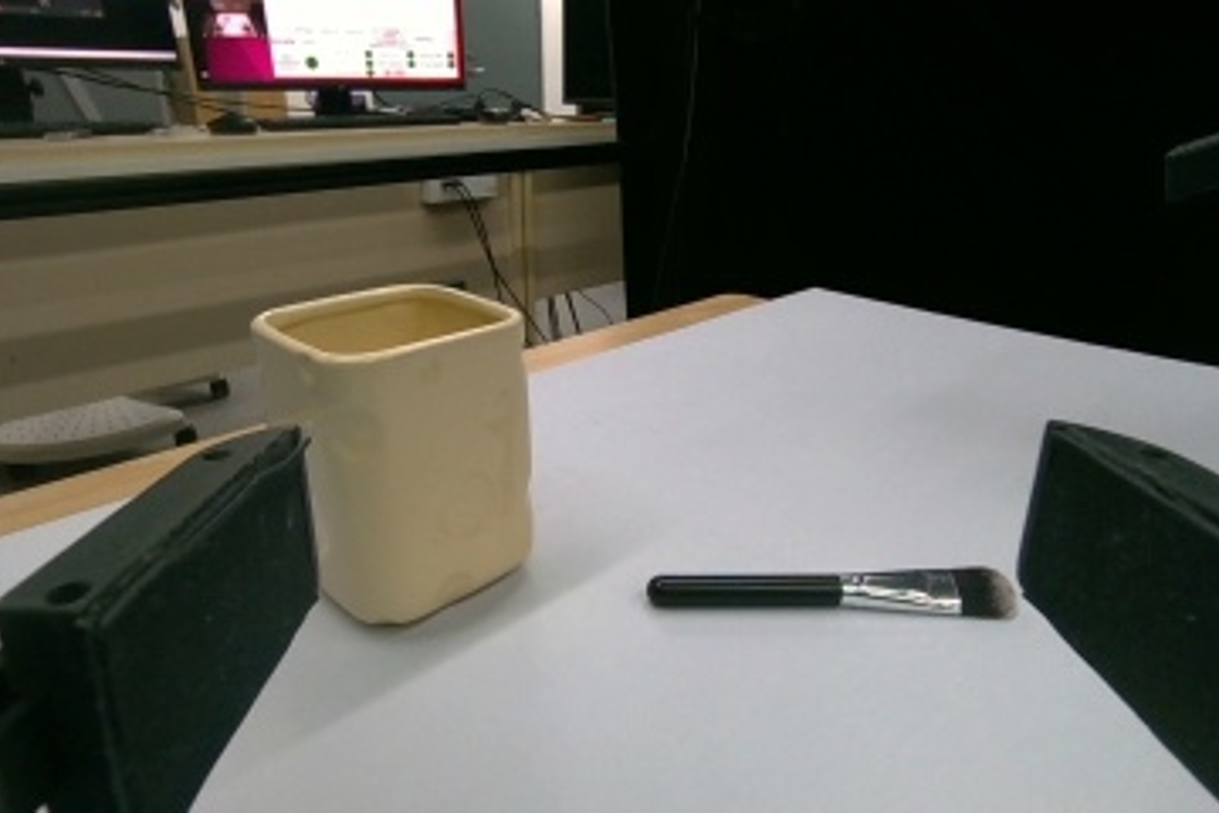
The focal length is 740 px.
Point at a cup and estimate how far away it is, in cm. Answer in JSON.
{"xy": [397, 445], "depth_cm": 24.3}
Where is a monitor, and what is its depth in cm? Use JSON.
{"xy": [326, 38], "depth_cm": 168.6}
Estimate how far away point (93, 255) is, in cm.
121.5
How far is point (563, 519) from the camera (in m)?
0.35
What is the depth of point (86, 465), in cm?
173.8
